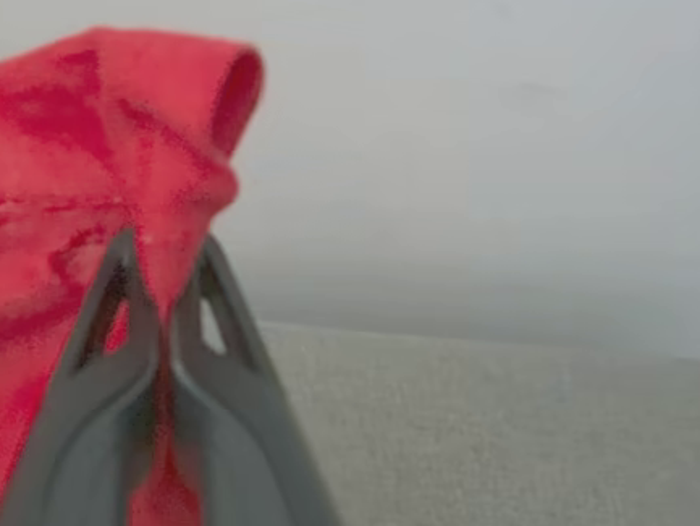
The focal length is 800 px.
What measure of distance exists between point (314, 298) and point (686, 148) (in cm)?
27.9

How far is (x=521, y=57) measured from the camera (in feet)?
1.667

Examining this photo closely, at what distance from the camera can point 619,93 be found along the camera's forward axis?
0.534 metres

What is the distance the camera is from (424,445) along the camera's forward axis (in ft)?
1.287

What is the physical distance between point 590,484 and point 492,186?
24.2cm

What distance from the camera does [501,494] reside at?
0.381 metres

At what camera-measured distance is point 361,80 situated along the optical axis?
0.510 meters

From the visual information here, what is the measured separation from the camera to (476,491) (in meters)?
0.380

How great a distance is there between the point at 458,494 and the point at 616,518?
0.222 feet

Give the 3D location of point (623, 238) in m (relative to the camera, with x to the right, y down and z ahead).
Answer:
(0.191, -0.020, 0.627)

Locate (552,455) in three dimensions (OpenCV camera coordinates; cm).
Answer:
(9.0, 8.8, 40.3)

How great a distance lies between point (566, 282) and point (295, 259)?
0.677 feet

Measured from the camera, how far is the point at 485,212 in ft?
1.970

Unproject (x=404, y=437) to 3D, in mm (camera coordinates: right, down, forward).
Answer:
(24, 82, 394)

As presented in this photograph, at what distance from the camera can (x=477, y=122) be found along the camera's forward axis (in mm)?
542

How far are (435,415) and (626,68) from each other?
254 mm

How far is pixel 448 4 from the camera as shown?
47.7 cm
